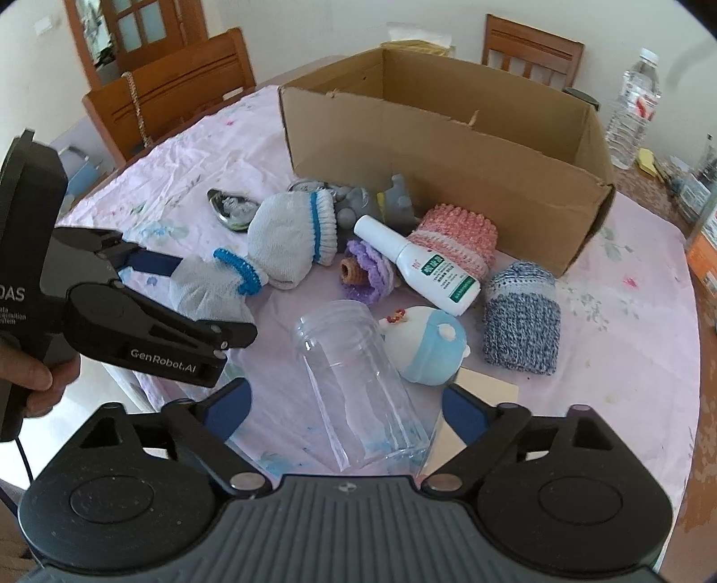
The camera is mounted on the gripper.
Measured in real life, the narrower of the cardboard box near (372,116) and the white bottle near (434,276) is the white bottle.
Sliding the cardboard box near (372,116) over to the white bottle would move it in the image in this vertical direction: down.
from the camera's view, the cardboard box near (372,116) is, relative to the beige card, on the left.
From the beige card near (489,389), the spot where the white bottle near (434,276) is lies, in the camera's frame, 0.03 m to the left, 0.07 m up and 0.02 m forward.
The way the small white-and-blue plush must go, vertically in the frame, to land at the cardboard box near (372,116) is up.
